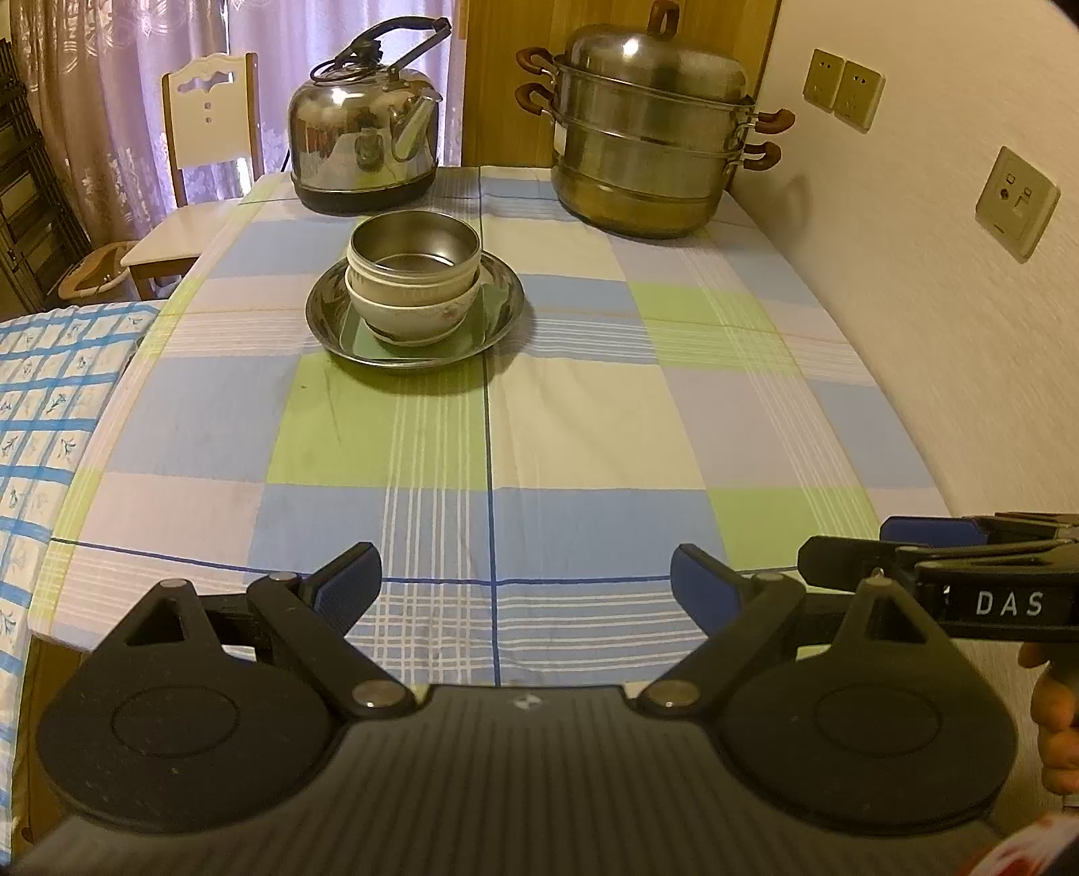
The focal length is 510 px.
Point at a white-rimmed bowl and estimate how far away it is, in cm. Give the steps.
Position in the image: (425, 323)
Opposite edges: (353, 307), (467, 311)
Apparent size = √((467 − 353)² + (311 − 307)²) = 114 px
Physical size ≈ 9.9 cm
Distance = focal length × physical size / apparent size = 510 × 9.9 / 114 = 44.3 cm
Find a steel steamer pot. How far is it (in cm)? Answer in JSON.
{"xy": [653, 120], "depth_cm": 50.9}
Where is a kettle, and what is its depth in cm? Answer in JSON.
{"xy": [361, 120], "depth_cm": 54.0}
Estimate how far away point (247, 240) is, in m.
0.58
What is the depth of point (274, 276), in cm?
52.4
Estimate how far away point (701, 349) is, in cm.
50.3
